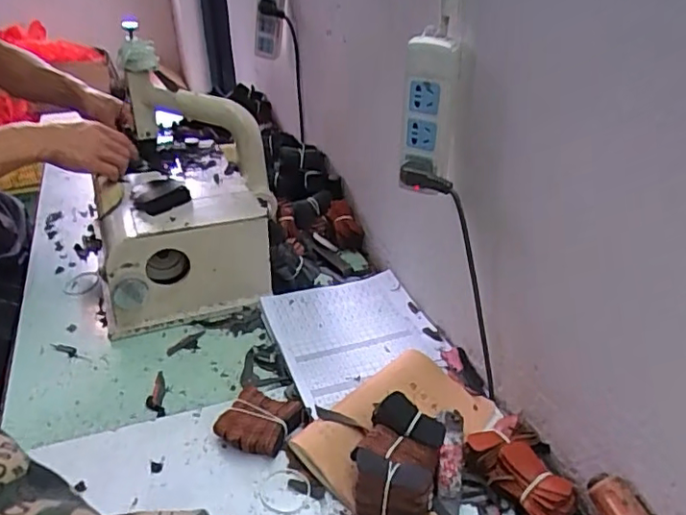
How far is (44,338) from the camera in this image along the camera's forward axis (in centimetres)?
79.0

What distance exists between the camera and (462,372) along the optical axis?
0.717 meters

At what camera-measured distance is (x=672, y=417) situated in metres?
0.444

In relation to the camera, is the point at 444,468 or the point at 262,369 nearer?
the point at 444,468

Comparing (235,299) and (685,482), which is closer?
(685,482)

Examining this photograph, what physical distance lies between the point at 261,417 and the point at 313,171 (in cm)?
53.8

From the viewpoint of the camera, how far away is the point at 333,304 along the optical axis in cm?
84.4

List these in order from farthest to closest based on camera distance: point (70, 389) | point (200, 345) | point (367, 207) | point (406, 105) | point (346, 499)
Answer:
point (367, 207) > point (200, 345) > point (70, 389) > point (406, 105) > point (346, 499)

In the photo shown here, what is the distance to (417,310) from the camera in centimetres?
82.6

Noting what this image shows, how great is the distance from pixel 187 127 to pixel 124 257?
624mm

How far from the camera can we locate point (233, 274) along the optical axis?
82.7 centimetres

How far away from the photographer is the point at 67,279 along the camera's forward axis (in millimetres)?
924

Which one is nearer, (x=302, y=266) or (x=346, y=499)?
(x=346, y=499)

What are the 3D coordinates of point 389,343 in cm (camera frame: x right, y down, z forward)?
(6.1, 11.2, 76.6)

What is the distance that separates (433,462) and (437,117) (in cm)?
34.5

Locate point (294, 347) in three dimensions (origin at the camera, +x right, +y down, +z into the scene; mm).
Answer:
(-64, 118, 768)

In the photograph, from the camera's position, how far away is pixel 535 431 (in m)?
0.617

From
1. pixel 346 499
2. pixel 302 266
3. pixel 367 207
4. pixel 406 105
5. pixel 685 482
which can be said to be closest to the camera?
pixel 685 482

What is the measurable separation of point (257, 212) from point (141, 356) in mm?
245

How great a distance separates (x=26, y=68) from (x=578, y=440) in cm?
100.7

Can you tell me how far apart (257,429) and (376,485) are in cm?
15.2

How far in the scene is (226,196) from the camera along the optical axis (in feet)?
2.805

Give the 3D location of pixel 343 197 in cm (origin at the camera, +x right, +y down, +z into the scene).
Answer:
(0.1, -10.5, 102.8)
